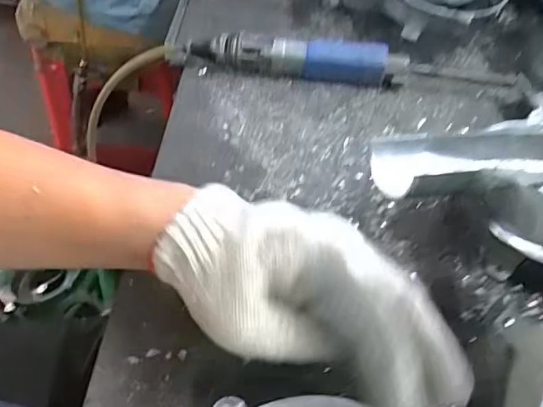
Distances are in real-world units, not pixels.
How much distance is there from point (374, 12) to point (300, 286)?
1.296ft

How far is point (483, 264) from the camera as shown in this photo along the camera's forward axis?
37.5 cm

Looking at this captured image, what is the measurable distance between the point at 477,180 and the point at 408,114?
0.16 metres

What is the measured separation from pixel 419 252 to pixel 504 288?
6.3cm

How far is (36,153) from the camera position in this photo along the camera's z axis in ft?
1.06

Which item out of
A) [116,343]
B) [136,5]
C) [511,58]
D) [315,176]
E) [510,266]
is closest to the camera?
[116,343]

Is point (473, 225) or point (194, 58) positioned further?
point (194, 58)

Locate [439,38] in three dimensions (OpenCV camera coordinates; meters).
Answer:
(0.164, -0.162, 0.509)

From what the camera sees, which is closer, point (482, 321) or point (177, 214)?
point (177, 214)

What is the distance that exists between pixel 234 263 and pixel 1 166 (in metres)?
0.16

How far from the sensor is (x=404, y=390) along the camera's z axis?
0.766 feet

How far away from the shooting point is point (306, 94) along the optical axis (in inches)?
18.70

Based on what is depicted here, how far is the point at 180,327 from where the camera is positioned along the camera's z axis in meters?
0.34

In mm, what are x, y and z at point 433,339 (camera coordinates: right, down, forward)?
(78, 66, 251)

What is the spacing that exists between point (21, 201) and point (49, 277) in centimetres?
86.5

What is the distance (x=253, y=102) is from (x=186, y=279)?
0.765 ft

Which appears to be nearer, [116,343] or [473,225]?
[116,343]

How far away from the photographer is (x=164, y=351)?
1.091ft

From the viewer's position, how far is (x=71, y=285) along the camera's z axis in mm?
1066

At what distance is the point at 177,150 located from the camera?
0.43m

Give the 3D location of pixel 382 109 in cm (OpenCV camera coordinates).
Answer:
(9.9, -8.3, 46.5)

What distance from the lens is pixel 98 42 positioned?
0.89 m

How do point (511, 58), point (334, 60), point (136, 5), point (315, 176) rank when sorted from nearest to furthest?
point (315, 176) < point (334, 60) < point (511, 58) < point (136, 5)
